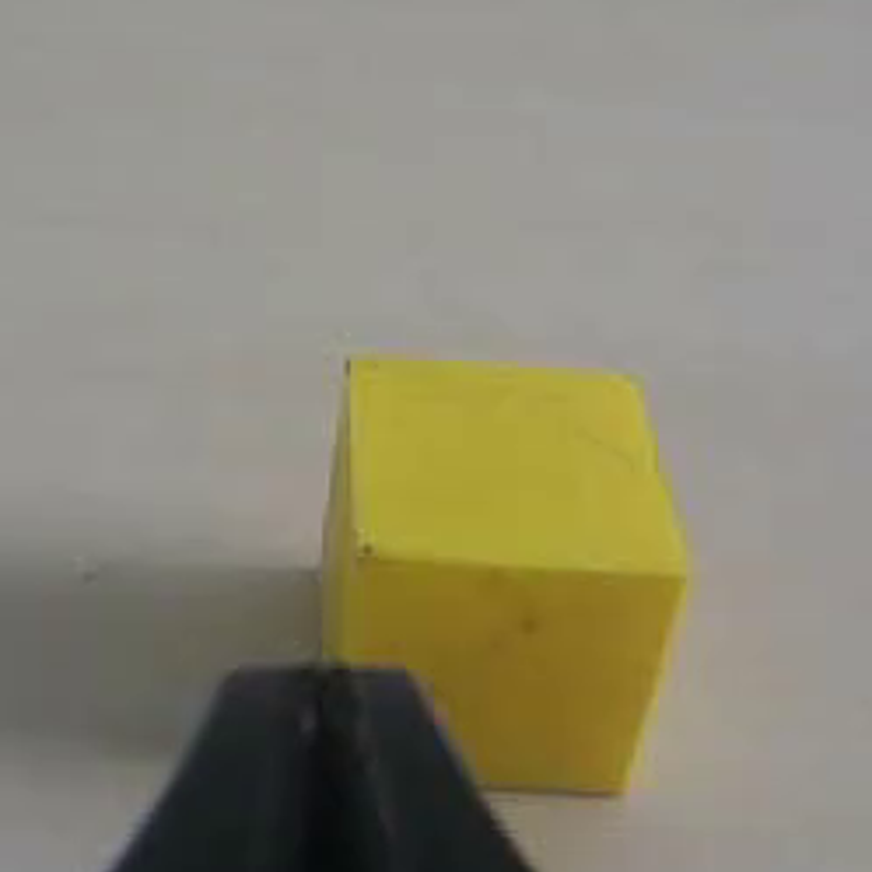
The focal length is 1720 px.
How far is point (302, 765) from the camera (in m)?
0.099
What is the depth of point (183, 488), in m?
0.405
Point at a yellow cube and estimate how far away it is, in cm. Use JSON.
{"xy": [506, 555], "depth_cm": 30.8}
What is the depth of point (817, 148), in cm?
56.6
